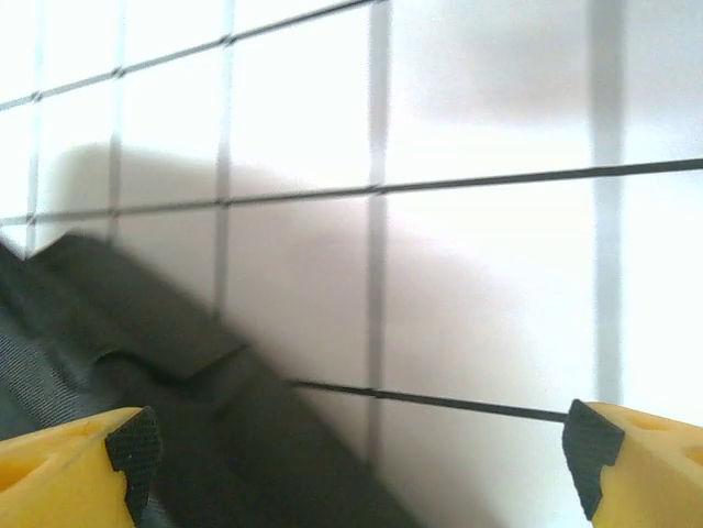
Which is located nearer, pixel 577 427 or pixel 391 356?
pixel 577 427

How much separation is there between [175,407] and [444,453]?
124 millimetres

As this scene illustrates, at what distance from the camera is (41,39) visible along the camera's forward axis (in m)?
0.350

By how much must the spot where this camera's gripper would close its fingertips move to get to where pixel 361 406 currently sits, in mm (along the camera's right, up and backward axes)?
(3, -34, -123)

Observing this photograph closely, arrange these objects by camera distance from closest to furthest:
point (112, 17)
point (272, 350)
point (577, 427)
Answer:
point (577, 427), point (272, 350), point (112, 17)

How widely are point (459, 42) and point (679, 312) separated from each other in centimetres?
14.8

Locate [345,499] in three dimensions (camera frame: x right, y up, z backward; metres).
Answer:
(-0.003, -0.103, -0.192)

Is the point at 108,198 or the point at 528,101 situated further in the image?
the point at 108,198

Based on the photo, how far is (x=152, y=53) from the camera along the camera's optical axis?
293mm

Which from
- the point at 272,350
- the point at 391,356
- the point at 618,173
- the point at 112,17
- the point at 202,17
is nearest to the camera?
the point at 618,173

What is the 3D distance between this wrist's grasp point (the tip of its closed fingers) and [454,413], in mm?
117

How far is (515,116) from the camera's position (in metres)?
0.190

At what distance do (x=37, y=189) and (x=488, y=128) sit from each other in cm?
34.7

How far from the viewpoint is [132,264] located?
0.941ft

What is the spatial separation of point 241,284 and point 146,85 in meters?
0.160

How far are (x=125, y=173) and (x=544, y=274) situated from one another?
0.274 meters

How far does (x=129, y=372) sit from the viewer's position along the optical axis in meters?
0.192

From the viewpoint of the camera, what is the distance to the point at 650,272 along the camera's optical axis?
0.546 feet

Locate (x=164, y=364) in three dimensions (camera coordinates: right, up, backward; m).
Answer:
(-0.092, -0.047, -0.212)

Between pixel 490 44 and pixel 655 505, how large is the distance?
0.624ft

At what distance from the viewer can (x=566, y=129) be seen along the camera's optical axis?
0.595ft

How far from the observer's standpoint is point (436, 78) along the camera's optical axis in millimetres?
206

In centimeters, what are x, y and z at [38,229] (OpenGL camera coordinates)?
(-24.8, 3.1, -34.1)

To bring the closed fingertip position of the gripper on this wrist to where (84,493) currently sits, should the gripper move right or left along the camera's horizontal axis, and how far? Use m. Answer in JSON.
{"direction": "left", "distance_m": 0.046}

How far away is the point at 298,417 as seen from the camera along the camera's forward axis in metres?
0.216

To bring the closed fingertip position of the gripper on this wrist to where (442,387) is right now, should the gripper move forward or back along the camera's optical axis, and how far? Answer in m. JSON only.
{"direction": "forward", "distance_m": 0.106}

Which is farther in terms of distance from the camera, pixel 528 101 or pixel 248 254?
pixel 248 254
